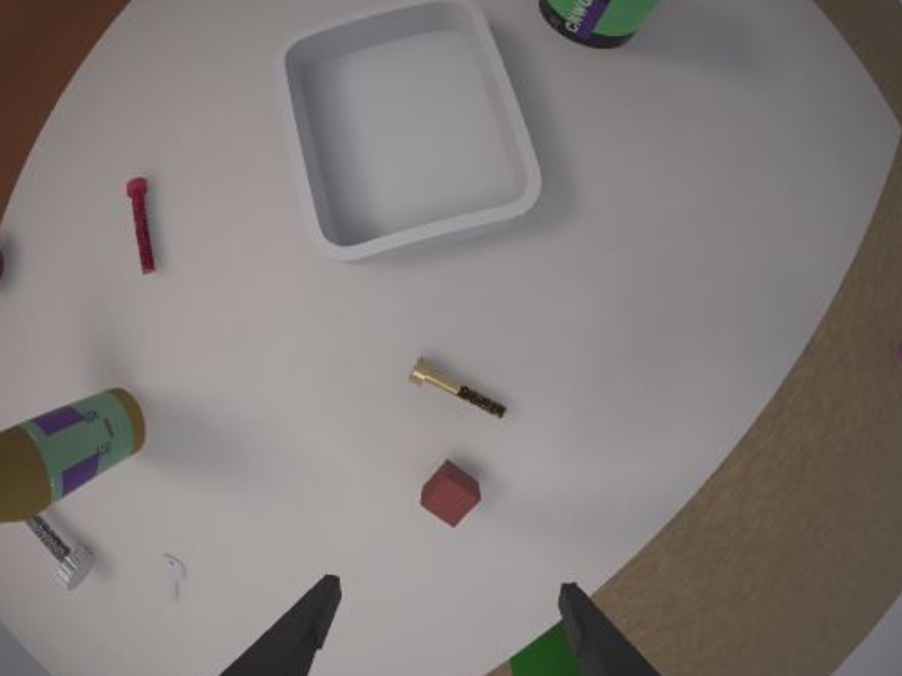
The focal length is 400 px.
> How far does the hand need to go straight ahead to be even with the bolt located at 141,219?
That'd be 7.2 cm.
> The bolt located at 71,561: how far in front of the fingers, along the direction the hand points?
That'd be 5.5 cm.
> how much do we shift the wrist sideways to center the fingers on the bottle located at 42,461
Just about 22.1 cm to the left.
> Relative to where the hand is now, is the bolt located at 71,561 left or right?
I'm going with left.
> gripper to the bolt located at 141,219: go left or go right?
My answer: left.
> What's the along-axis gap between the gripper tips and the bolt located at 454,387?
8.1 cm more.
